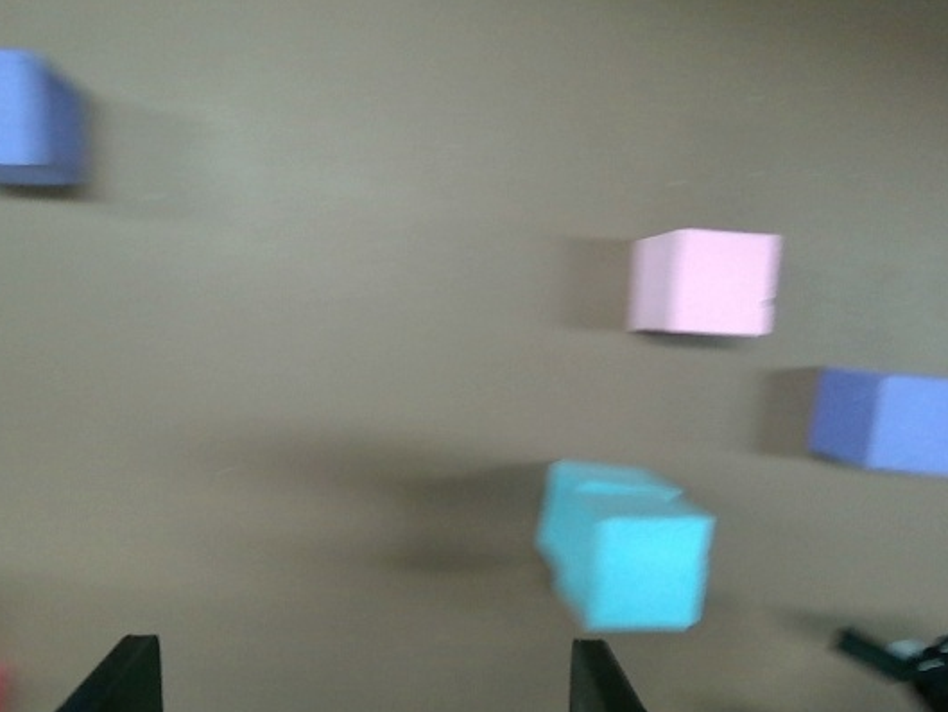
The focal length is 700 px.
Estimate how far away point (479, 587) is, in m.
0.482
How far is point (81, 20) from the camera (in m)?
0.417
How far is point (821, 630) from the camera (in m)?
0.504
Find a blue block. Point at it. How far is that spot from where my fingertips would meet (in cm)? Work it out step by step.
Where the fingertips would meet: pixel (368, 654), depth ≈ 16.4 cm
Blue block: pixel (879, 420), depth ≈ 42.4 cm
Ahead = object depth - fingertip depth = 42.4 - 16.4 = 26.0 cm
Right of the fingertips ≈ 29.8 cm
Down from the fingertips ≈ -4.4 cm
Distance = √(ahead² + right² + down²) = √(26.0² + 29.8² + (-4.4)²) = 39.8 cm
